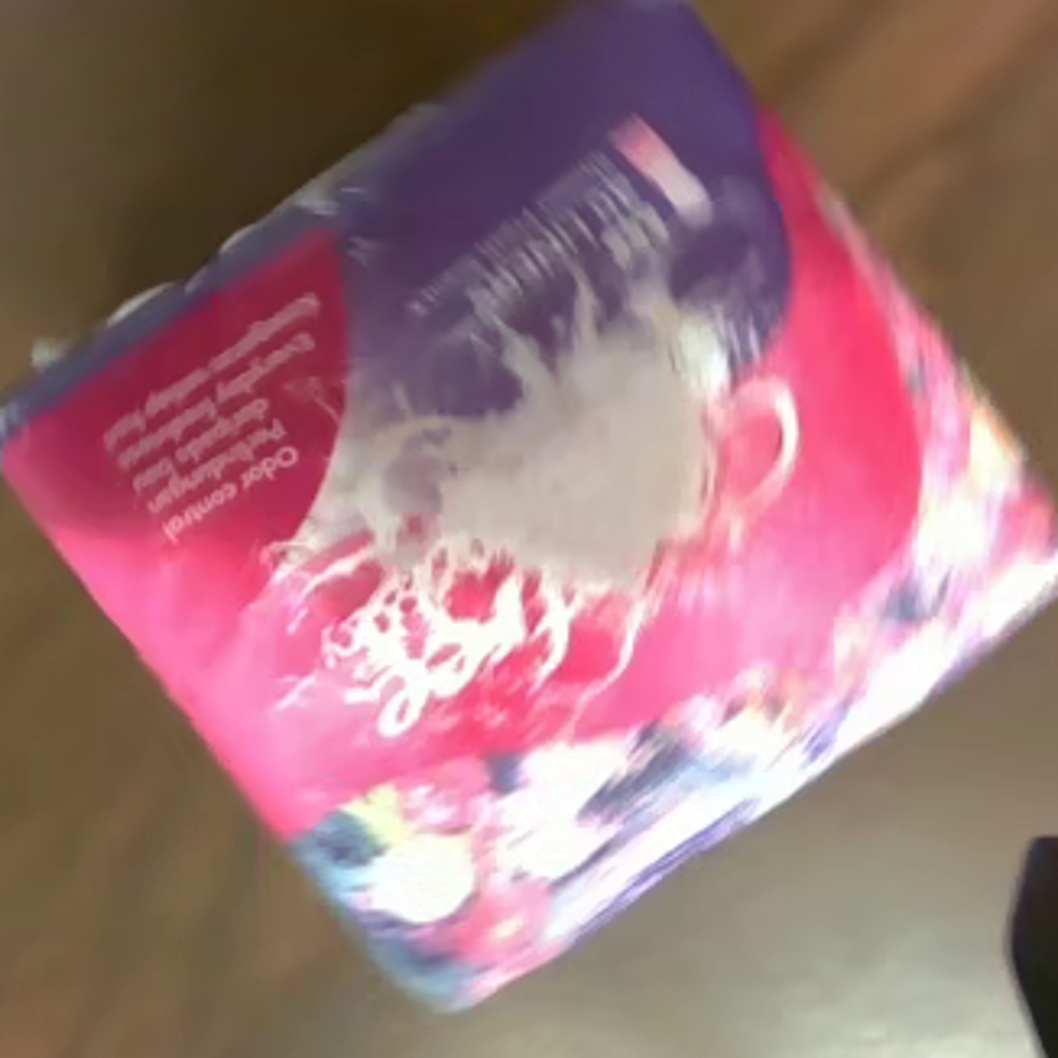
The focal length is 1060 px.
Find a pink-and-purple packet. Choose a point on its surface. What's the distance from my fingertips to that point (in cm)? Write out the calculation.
Where the fingertips would meet: pixel (458, 960), depth ~ 9.5 cm
Pink-and-purple packet: pixel (530, 494), depth ~ 12.9 cm
Ahead = object depth - fingertip depth = 12.9 - 9.5 = 3.4 cm
Right of the fingertips ~ 0.9 cm
Down from the fingertips ~ -4.4 cm
Straight-line distance = sqrt(ahead**2 + right**2 + down**2) = sqrt(3.4**2 + 0.9**2 + (-4.4)**2) = 5.6 cm
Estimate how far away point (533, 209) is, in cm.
12.7
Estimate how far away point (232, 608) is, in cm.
12.9
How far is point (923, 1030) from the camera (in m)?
0.22
